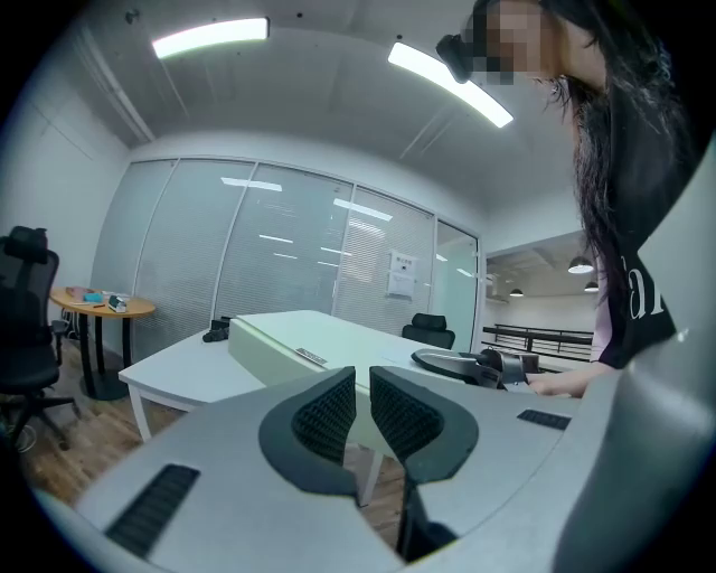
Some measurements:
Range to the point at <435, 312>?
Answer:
1.85 metres
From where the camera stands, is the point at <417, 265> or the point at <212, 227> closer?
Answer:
The point at <212, 227>
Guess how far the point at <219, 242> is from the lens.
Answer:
1.23 metres
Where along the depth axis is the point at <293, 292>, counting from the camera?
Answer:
1.41 metres
